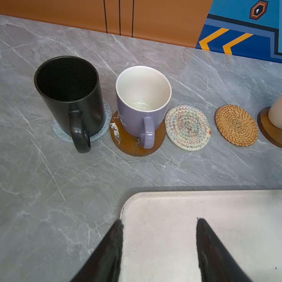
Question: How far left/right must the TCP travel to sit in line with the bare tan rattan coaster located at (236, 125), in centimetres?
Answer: 18.2cm right or so.

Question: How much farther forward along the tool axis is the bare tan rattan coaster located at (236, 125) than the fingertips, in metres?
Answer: Estimated 0.283m.

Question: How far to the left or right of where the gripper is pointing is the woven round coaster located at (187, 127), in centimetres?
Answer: Roughly 6.2cm right for the woven round coaster located at (187, 127).

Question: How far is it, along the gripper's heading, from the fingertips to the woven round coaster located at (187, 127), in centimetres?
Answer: Roughly 25.3cm.

